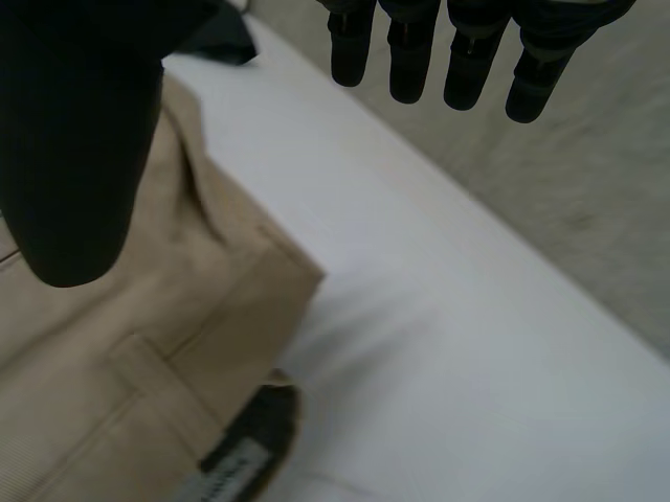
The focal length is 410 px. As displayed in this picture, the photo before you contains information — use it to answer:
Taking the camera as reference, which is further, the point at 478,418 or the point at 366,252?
the point at 366,252

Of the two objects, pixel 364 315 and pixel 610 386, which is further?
pixel 610 386

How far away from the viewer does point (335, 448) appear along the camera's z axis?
238 mm

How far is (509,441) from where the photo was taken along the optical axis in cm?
30.1

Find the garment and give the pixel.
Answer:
(126,387)

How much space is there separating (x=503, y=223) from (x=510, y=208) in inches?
0.97

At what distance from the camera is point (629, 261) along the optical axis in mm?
543

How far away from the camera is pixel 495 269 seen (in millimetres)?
501

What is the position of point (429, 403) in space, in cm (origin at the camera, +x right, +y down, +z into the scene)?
(7.0, 11.1, 29.4)

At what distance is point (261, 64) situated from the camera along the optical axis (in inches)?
26.33

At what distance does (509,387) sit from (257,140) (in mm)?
355

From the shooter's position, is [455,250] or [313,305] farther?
[455,250]

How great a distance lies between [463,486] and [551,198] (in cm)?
46.2

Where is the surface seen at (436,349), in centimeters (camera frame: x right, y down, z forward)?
(8.6, 8.4, 33.9)

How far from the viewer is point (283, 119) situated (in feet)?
1.777

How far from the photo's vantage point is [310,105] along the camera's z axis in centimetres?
62.9

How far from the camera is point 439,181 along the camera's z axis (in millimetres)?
643

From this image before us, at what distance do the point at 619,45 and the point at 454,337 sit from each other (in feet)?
1.419
